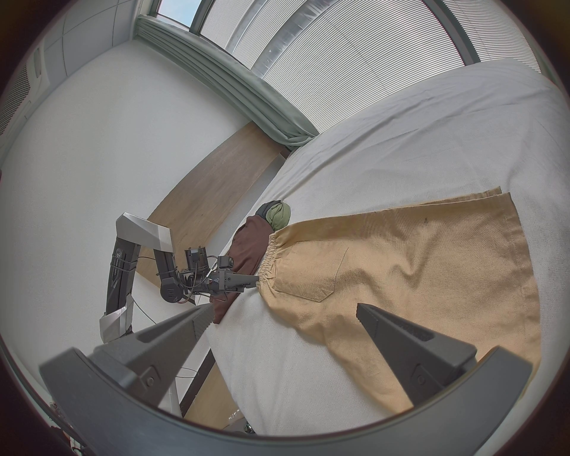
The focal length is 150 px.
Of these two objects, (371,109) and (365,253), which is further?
(371,109)

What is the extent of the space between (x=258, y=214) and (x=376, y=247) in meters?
0.502

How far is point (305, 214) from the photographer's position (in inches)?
18.52

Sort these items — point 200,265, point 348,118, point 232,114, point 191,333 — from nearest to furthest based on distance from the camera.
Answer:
1. point 191,333
2. point 200,265
3. point 348,118
4. point 232,114

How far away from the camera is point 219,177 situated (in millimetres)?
995

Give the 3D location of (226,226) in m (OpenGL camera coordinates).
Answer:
(-0.391, 0.016, -0.988)

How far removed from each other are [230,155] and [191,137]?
34.0cm

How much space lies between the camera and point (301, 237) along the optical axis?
34.8 centimetres

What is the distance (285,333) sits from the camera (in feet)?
0.810

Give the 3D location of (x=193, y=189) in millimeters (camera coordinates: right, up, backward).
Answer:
(-589, 252, -889)

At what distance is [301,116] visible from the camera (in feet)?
3.551

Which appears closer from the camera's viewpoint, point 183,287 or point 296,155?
point 183,287

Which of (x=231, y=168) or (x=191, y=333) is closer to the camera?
(x=191, y=333)

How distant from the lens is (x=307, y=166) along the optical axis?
0.754 metres

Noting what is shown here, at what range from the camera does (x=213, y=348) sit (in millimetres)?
360

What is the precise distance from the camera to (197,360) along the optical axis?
2.647ft

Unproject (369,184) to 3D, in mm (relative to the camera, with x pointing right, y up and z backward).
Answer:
(201, 106, -331)

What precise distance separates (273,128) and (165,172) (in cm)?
89.1

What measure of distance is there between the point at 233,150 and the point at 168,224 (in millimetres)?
706

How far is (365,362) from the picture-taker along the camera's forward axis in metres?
0.123

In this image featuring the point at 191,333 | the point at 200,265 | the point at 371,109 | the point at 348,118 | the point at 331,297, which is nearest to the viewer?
the point at 191,333

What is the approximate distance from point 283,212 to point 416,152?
17.16 inches

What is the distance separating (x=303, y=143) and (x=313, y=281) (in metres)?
1.241
